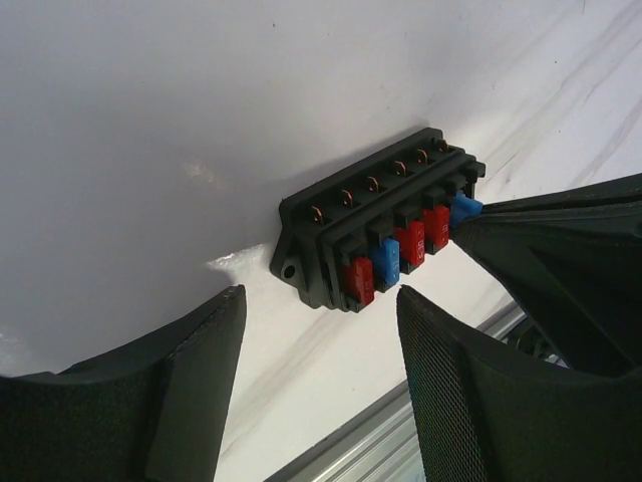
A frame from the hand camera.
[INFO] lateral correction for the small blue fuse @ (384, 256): right
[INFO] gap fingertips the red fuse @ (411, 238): 47 millimetres
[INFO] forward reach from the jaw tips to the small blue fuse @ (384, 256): 9 millimetres
